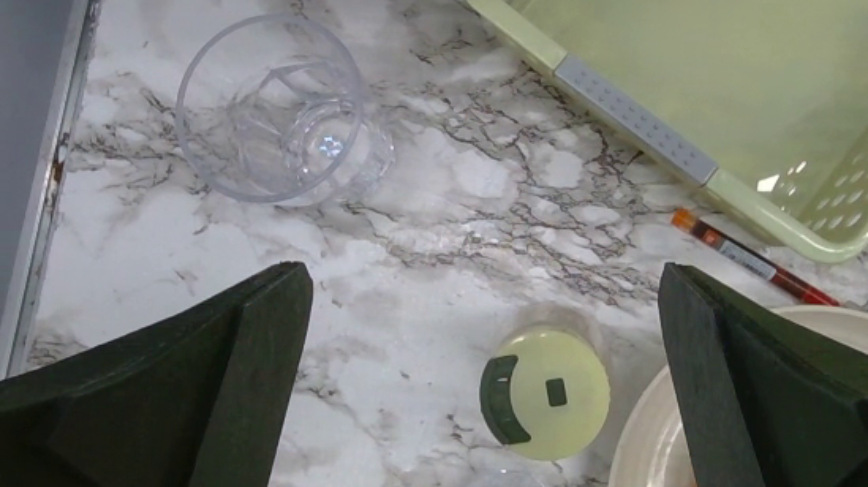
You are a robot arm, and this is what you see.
(1) Would the white plate seen at x=652, y=468 be right of centre in a horizontally flipped copy of this image?
Options: no | yes
Solution: no
(2) When the gripper slides sideways to push the red pen seen at x=683, y=220, which side of the gripper trails, left or right, from the camera's view?
Options: left | right
Solution: left
(3) For a narrow frame that holds only half the photo, left or right, which half should go in so the red pen seen at x=683, y=220 is included?
Options: left | right
Solution: right
